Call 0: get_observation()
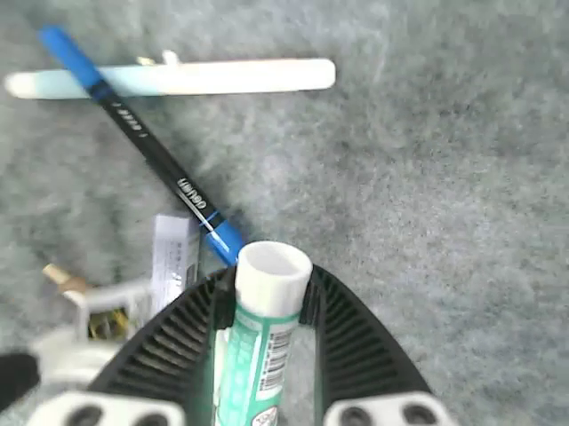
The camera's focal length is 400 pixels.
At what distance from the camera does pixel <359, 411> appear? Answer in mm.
76 mm

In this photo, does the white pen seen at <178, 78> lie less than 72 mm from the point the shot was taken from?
No

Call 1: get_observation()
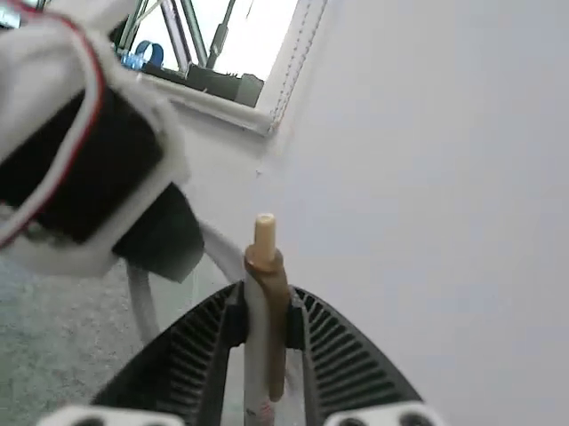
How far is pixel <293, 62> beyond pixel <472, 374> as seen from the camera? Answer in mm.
187 mm

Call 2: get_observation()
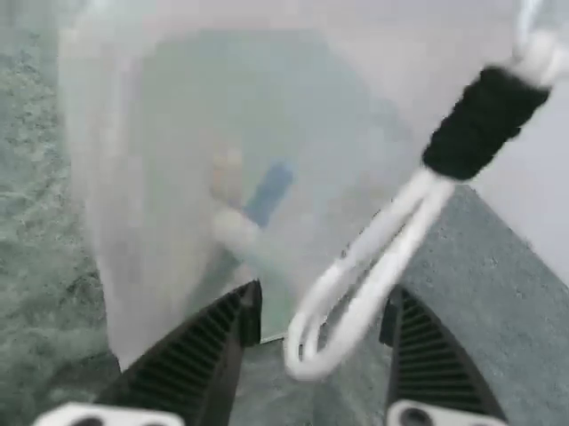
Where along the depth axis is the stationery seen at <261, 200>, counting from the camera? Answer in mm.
307 mm

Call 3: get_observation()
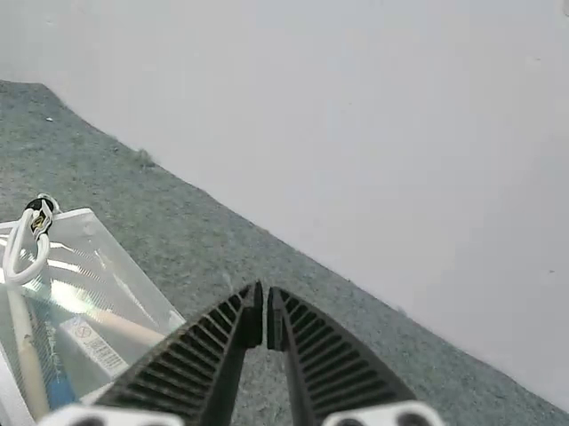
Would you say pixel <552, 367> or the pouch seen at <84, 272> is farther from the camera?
Pixel <552, 367>

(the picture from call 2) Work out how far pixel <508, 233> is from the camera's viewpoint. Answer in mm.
394 mm

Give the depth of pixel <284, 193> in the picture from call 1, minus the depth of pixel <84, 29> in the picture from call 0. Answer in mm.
355 mm

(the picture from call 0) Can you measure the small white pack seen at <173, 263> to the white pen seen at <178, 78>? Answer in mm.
83 mm

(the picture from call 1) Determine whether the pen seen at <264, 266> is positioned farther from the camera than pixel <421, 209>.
No

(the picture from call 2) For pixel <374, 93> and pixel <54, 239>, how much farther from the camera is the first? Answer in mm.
165 mm

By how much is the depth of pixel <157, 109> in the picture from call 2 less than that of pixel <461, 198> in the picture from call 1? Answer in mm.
109 mm

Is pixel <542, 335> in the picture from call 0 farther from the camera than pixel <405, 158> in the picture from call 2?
No

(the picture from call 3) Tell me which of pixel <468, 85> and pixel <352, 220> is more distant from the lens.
Pixel <352, 220>

